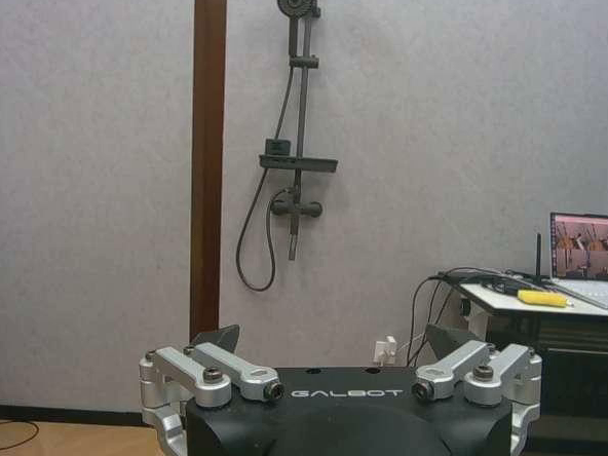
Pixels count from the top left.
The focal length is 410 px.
- How far is point (x=387, y=46) from point (x=505, y=111), in m? Answer in a sentence.
- The 3D distance between point (x=387, y=46) and point (x=505, y=111) comes to 0.5m.
- How far is point (x=289, y=81) from point (x=116, y=11), in m? Answer in a sentence.
- The 3D distance between point (x=289, y=81) and point (x=116, y=11) comes to 0.7m.
- How far is point (x=8, y=379) from point (x=66, y=165), in m? Answer in a sentence.
- The 3D distance between point (x=8, y=379) and point (x=66, y=165) comes to 0.9m.
- Depth reading at point (x=252, y=101), in m? Answer in a sentence.
- Relative to the camera, point (x=252, y=101) sits at a depth of 1.5m.
- What is the depth value of point (x=66, y=165), in m? Answer in a sentence.
- The depth of point (x=66, y=165) is 1.6m.
